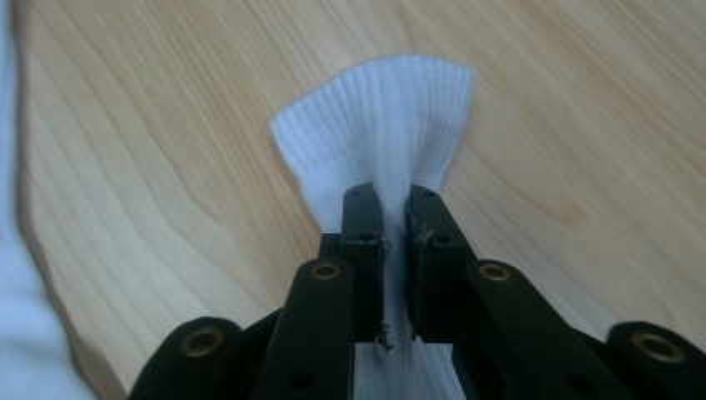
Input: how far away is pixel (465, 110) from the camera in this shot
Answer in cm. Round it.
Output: 11 centimetres
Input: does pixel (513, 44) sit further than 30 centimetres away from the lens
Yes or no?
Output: no
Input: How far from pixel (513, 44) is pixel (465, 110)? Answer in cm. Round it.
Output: 5 centimetres
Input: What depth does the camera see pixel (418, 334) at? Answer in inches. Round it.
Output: 3 inches
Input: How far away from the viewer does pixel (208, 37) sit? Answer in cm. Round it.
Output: 13 centimetres
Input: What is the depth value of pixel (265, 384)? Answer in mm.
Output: 46 millimetres
